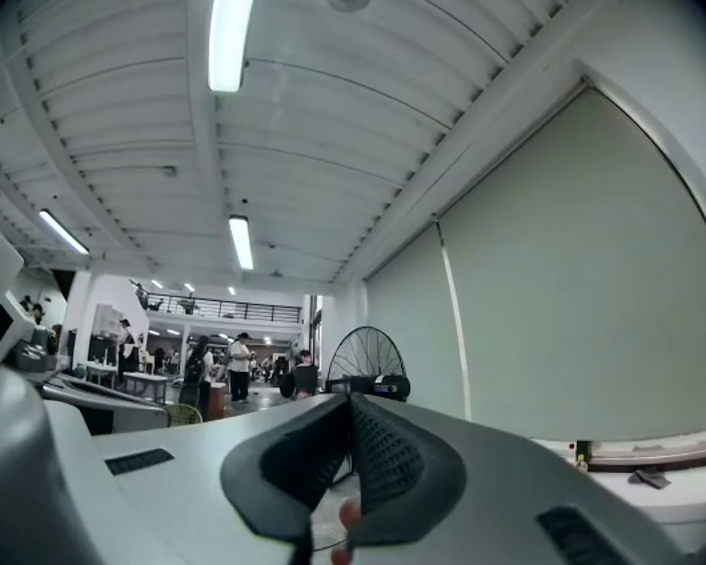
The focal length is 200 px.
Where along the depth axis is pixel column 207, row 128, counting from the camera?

~3.8 ft.

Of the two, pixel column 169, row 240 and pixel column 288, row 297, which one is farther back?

Pixel column 288, row 297.

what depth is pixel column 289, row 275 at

~13.7 ft.

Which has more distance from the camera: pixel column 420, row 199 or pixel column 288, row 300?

Pixel column 288, row 300.

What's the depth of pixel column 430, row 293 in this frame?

~6.7 ft.

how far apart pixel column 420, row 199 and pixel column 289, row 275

~10.1 ft.

